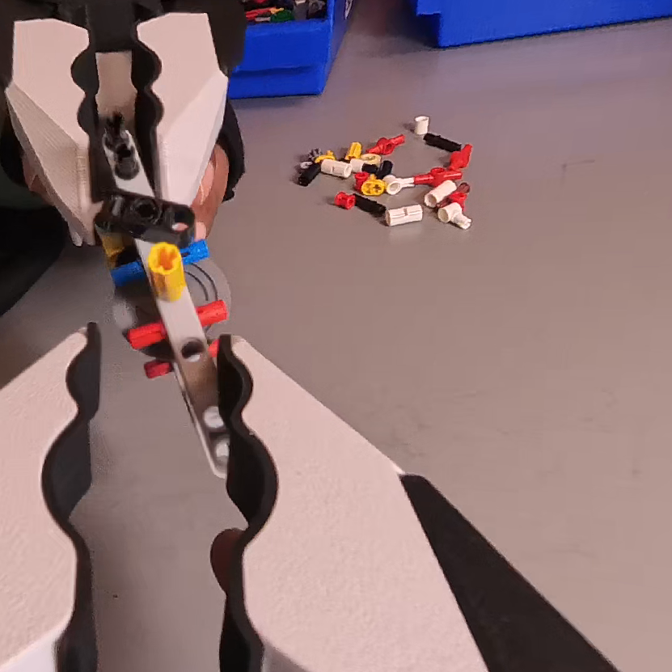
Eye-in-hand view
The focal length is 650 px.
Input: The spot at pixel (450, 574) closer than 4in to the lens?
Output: Yes.
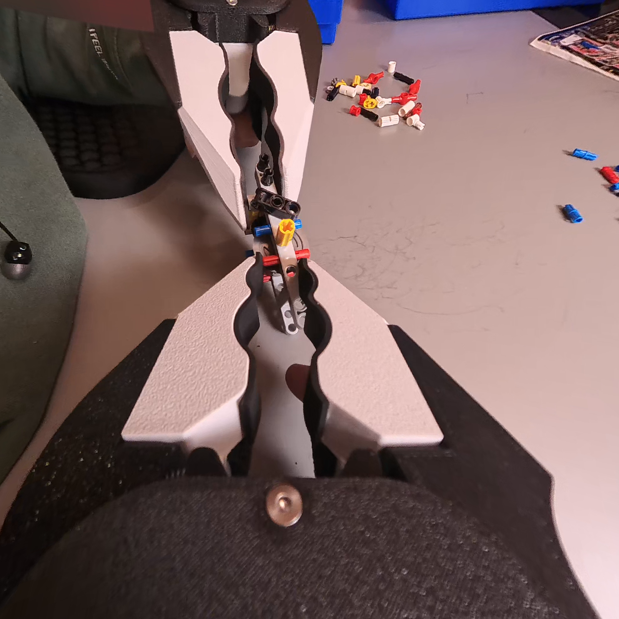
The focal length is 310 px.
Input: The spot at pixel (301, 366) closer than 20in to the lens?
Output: Yes.
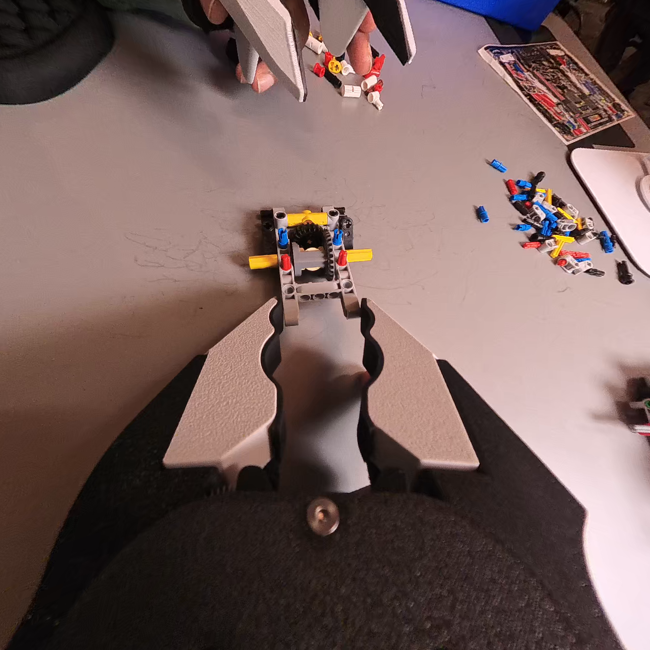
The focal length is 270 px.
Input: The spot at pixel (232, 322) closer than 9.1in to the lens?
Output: Yes.
